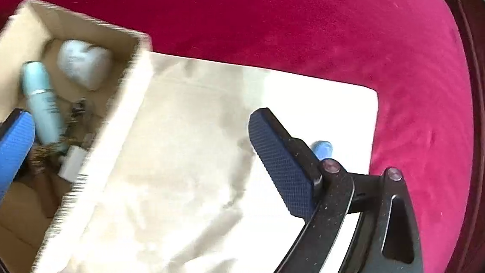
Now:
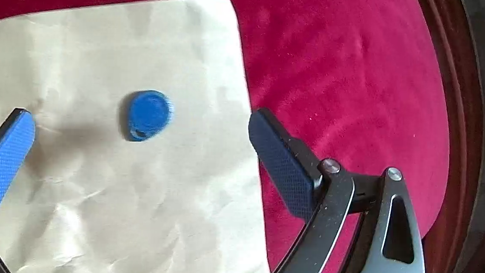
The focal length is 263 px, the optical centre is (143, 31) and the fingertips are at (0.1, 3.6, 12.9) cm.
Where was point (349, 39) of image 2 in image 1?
[425, 133]
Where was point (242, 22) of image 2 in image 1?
[378, 109]
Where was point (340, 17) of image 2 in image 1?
[424, 116]
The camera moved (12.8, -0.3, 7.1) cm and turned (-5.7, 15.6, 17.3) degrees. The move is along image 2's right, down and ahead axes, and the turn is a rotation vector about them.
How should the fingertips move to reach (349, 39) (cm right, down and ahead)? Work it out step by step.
In image 1: (425, 133)
Lens distortion: too large to triangulate
Depth by eye: about 17.9 cm
Right of the camera: about 18.1 cm
Down from the camera: about 0.7 cm
Offset = (right, down, depth) - fingertips = (18.1, 0.7, 17.9) - (0.1, 3.6, 12.9) = (18.0, -2.9, 5.0) cm
Is that point where the fingertips would close? no
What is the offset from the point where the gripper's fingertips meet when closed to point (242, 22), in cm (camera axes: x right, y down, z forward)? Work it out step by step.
In image 1: (378, 109)
Lens distortion: too large to triangulate
Depth by eye: about 18.3 cm
Right of the camera: about 7.2 cm
Down from the camera: about -0.7 cm
Offset = (right, down, depth) - fingertips = (7.2, -0.7, 18.3) - (0.1, 3.6, 12.9) = (7.1, -4.3, 5.4) cm
Is that point where the fingertips would close? no
